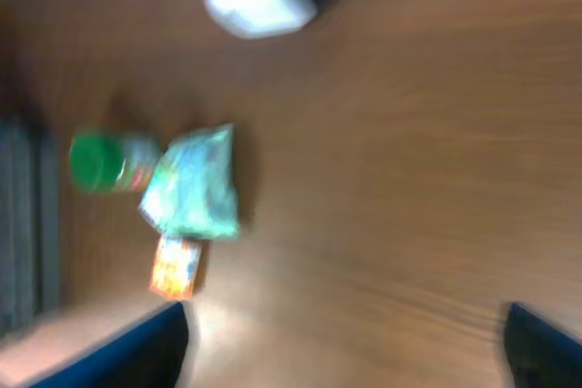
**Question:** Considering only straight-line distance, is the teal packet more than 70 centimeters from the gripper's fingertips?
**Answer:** nope

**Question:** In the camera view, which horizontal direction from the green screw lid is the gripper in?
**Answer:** right

